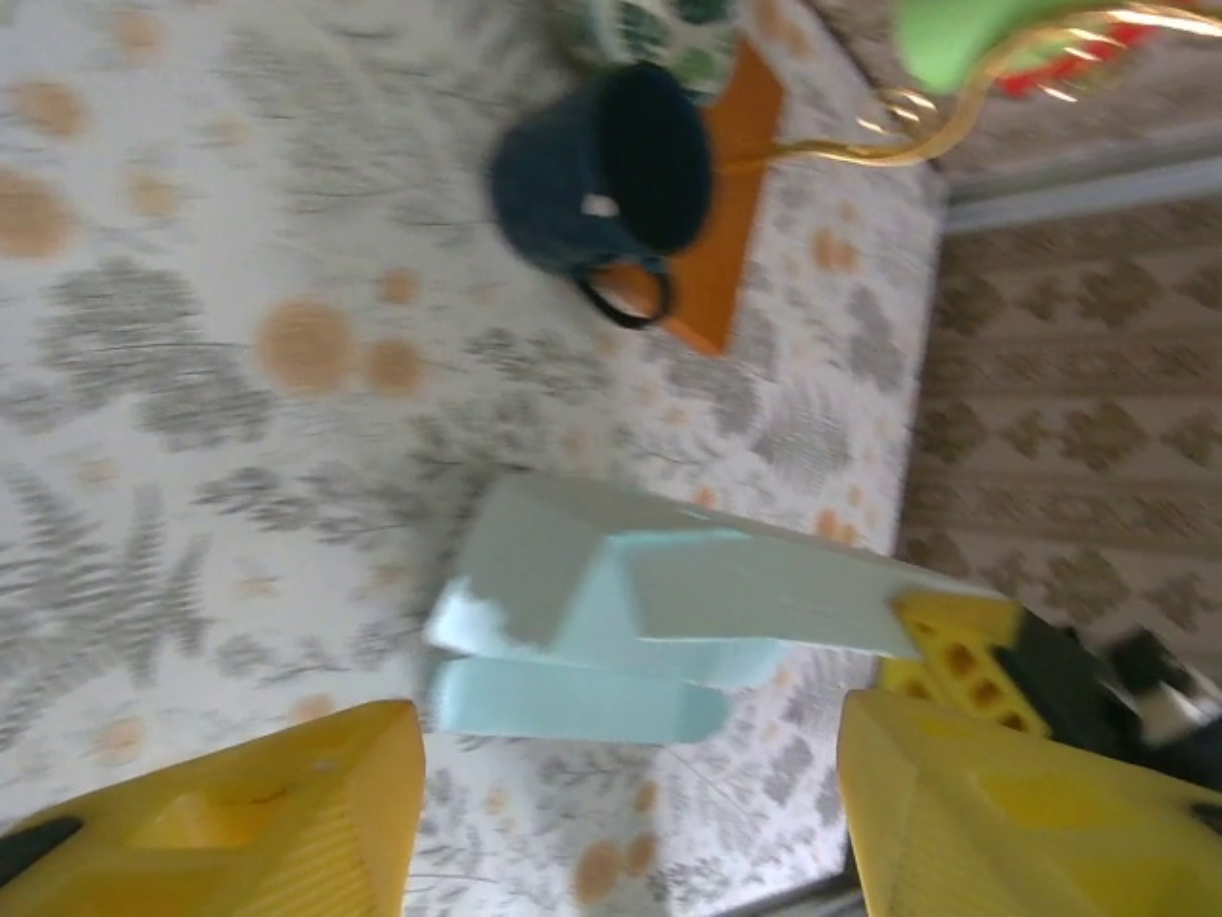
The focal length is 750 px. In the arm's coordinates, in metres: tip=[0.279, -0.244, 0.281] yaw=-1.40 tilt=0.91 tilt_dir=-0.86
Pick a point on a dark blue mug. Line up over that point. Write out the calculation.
Dark blue mug: at (587, 195)
Where the gripper would land: (103, 542)
Gap right in the picture: about 0.168 m
Gap up in the picture: about 0.143 m
Picture right, in the arm's axes = (cos(yaw), sin(yaw)) = (cos(-1.40), sin(-1.40)) = (0.170, -0.985)
Picture up, in the arm's axes = (-sin(yaw), cos(yaw)) = (0.985, 0.170)
Move = gap right * picture right + gap up * picture up = 0.168 * (0.170, -0.985) + 0.143 * (0.985, 0.170) = (0.169, -0.141) m
New position = tip + move = (0.279, -0.244) + (0.169, -0.141) = (0.448, -0.385) m
Distance to move = sqrt(0.169^2 + (-0.141)^2) = 0.220 m
Lined up before moving (within 0.02 m)? 0.220 >= 0.02, so no
